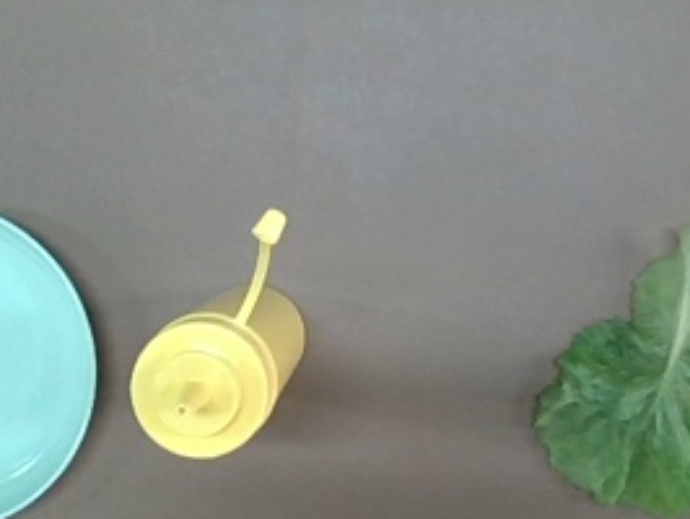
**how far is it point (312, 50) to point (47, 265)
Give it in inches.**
7.9 in.

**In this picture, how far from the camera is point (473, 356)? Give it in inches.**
23.6 in.

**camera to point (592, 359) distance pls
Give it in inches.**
23.1 in.

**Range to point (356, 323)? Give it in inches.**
23.7 in.

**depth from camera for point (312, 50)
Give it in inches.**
23.3 in.

